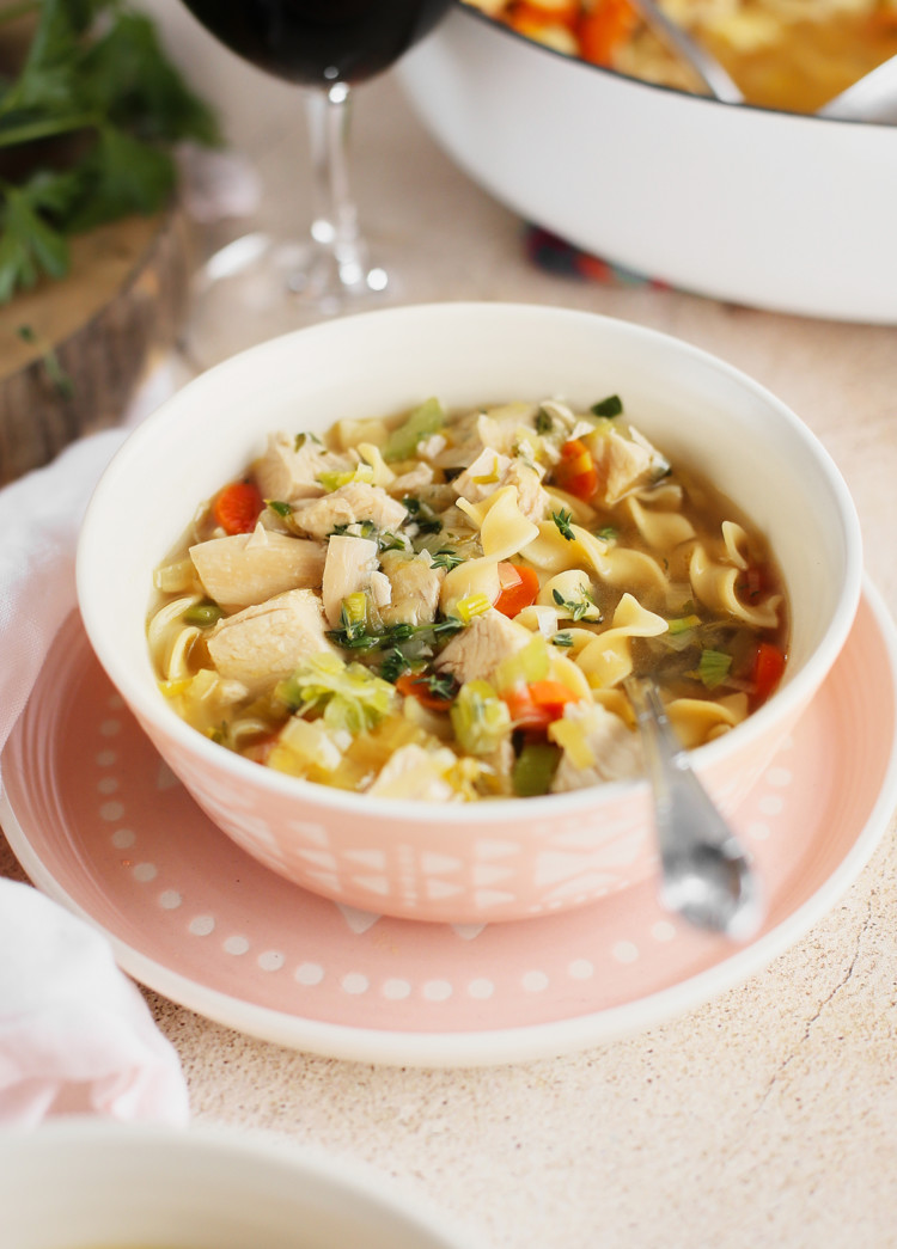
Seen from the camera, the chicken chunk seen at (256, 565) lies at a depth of 40.0 centimetres.
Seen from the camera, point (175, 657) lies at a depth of 38.5 centimetres.
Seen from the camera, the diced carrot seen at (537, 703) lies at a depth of 35.8 centimetres.
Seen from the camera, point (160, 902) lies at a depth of 36.0 centimetres.
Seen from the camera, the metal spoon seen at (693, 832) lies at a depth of 31.6 centimetres.
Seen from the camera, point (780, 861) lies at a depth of 36.4 centimetres.
